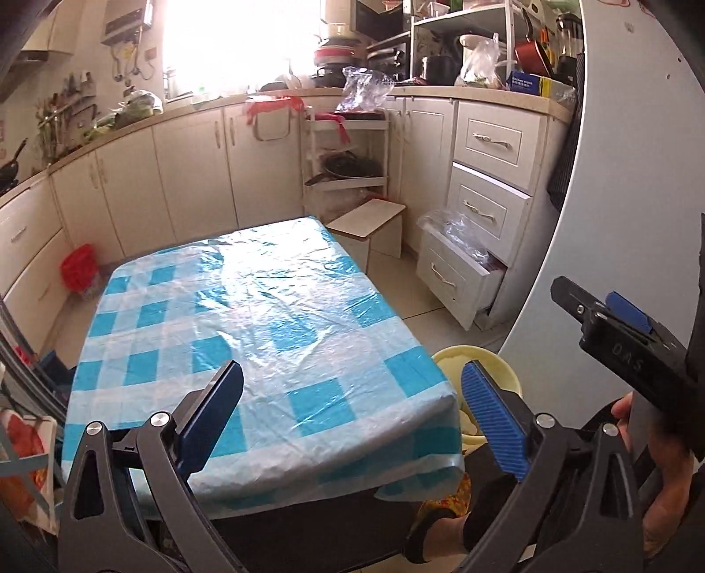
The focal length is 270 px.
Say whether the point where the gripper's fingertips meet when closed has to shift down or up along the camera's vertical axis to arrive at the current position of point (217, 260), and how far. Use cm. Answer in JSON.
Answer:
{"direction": "up", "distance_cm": 8.5}

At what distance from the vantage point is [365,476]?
24.5 centimetres

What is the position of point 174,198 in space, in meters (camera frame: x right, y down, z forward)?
(-0.890, -0.448, 1.112)

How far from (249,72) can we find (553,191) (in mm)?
1740

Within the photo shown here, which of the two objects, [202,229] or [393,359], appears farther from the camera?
[202,229]

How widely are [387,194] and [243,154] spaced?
2.419 feet

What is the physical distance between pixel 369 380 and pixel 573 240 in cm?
42.1

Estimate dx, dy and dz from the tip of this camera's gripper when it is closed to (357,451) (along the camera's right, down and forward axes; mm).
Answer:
(7, 114, 84)

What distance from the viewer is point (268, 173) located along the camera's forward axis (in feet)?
4.04

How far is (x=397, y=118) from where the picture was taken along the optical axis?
1001 mm

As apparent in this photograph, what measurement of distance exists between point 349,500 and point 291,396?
1.434 ft

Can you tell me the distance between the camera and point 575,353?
37.8cm

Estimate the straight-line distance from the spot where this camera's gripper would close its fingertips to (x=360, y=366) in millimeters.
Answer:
170

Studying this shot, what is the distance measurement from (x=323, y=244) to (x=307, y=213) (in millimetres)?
921

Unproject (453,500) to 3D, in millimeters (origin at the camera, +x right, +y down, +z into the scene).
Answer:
(208, 434, 393)

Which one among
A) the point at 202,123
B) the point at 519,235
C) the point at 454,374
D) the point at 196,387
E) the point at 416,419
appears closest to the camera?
the point at 416,419

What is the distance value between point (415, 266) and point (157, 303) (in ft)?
3.44

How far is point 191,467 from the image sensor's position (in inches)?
2.39

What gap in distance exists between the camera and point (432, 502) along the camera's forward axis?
396mm

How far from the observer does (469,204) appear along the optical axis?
0.78 m

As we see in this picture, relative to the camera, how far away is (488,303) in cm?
79.0

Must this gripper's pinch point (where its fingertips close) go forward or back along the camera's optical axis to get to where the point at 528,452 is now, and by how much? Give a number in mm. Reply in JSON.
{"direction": "back", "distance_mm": 74}

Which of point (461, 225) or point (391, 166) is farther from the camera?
point (391, 166)

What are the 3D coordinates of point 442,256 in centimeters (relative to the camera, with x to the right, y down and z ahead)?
(29.5, -9.7, 83.8)

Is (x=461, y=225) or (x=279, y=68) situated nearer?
(x=461, y=225)

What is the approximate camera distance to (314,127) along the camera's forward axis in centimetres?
96.1

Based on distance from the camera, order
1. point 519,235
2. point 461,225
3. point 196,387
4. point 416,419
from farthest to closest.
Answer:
1. point 461,225
2. point 519,235
3. point 196,387
4. point 416,419
